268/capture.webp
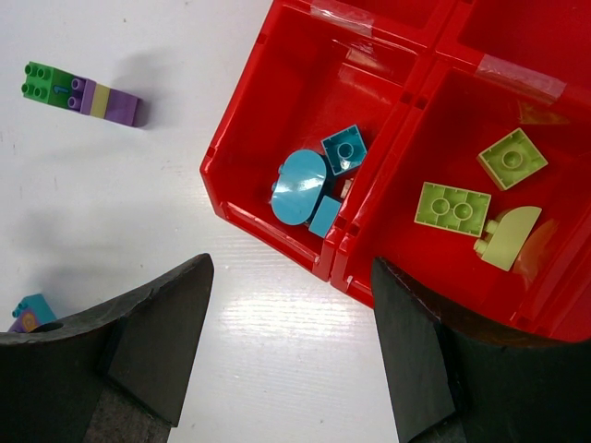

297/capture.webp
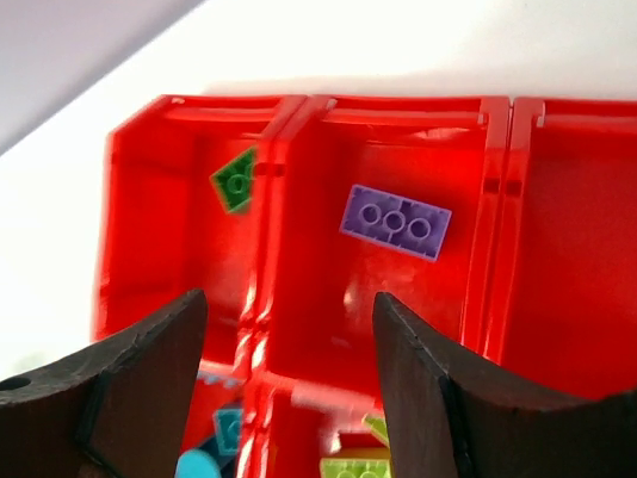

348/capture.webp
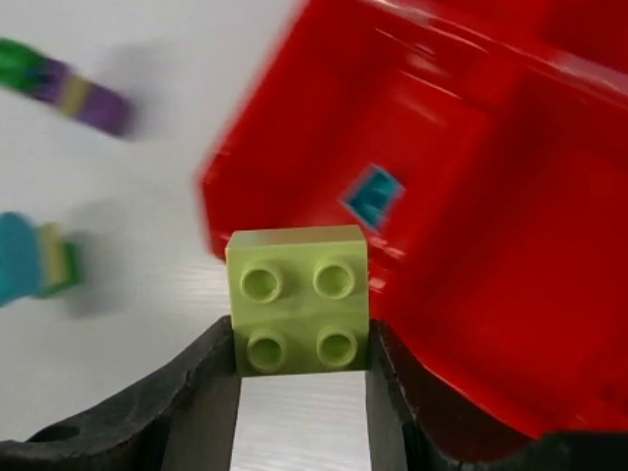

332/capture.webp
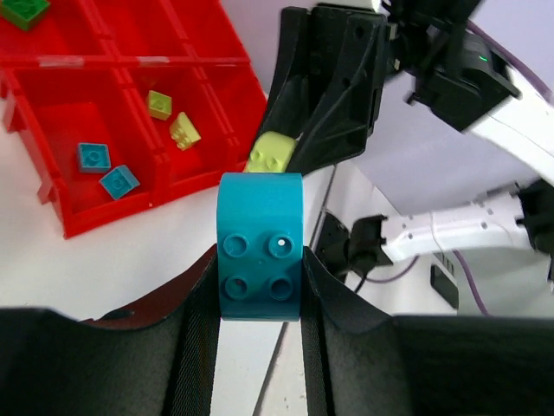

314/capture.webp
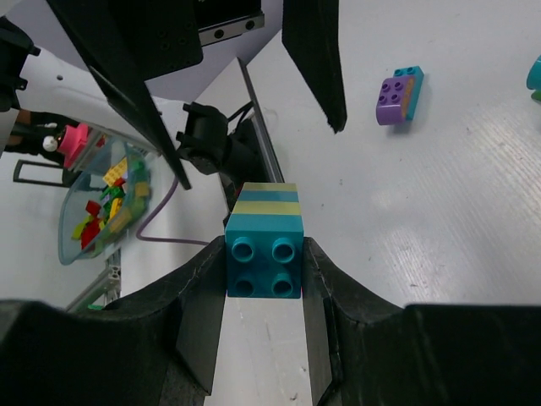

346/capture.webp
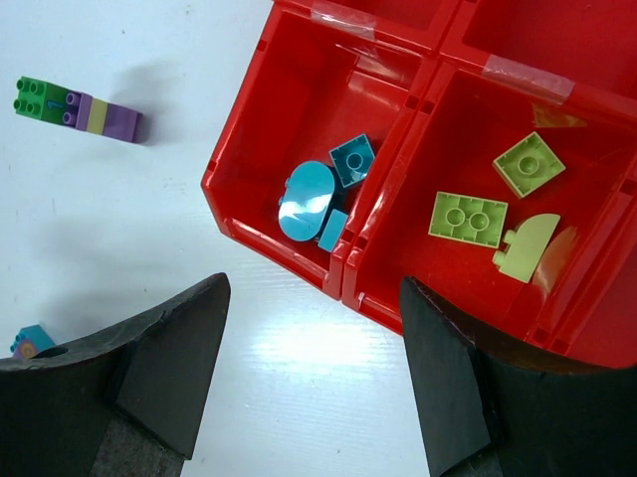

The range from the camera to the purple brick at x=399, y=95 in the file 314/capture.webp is 38.4 centimetres.
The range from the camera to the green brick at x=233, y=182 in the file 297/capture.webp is 32.8 centimetres.
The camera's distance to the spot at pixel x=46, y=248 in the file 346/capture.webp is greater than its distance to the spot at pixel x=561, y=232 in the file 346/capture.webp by 20.1 centimetres.
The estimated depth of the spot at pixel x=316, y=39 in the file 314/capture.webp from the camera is 16.2 centimetres.
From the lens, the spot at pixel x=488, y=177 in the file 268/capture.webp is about 27.3 centimetres away.
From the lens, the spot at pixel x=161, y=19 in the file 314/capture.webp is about 16.6 centimetres away.
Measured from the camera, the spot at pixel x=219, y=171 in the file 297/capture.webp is 33.1 centimetres away.
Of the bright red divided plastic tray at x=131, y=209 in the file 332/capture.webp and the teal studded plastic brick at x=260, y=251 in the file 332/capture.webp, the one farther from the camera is the bright red divided plastic tray.
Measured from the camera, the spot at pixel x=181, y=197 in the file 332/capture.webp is 47.4 centimetres away.
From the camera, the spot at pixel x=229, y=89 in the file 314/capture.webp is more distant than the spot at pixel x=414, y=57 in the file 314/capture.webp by 28.0 centimetres.
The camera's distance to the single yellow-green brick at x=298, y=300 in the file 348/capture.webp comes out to 12.8 centimetres.
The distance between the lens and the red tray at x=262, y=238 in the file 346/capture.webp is 30.4 centimetres.
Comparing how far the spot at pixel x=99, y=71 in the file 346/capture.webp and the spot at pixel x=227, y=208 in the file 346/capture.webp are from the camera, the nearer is the spot at pixel x=227, y=208 in the file 346/capture.webp.
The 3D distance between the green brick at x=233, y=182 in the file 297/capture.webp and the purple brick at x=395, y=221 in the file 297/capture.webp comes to 11.6 centimetres.
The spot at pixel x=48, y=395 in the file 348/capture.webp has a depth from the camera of 43.6 centimetres.
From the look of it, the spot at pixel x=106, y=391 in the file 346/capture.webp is 7.0 centimetres from the camera.
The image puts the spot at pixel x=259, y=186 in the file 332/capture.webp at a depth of 12.4 centimetres.
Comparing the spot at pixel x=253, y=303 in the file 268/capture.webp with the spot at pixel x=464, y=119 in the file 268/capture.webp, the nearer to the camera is the spot at pixel x=464, y=119 in the file 268/capture.webp.
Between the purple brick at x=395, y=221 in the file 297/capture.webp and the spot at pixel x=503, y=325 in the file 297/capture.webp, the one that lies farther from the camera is the purple brick at x=395, y=221 in the file 297/capture.webp.
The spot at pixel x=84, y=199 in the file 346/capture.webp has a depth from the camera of 42.3 centimetres.
